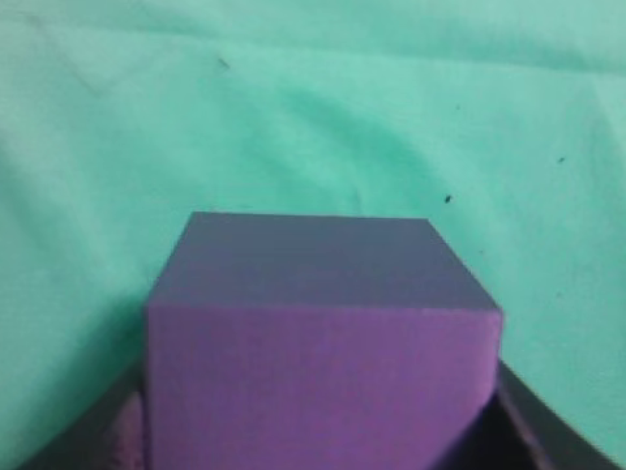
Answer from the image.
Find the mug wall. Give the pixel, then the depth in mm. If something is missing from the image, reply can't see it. can't see it
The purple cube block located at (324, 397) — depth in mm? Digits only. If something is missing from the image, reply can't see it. 101
